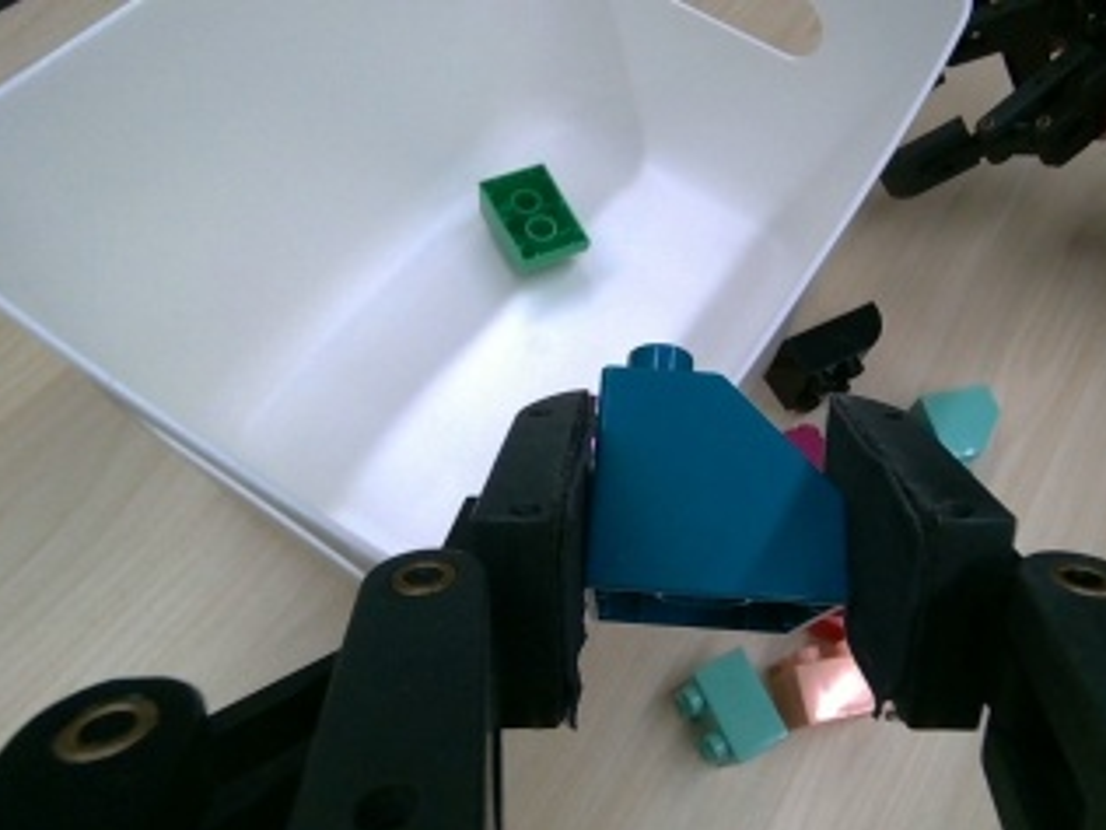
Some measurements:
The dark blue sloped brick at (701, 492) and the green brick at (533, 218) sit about 25.6 cm from each other.
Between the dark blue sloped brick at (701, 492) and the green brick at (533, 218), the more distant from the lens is the green brick.
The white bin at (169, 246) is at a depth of 23.5 cm.
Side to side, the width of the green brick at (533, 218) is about 3.6 cm.
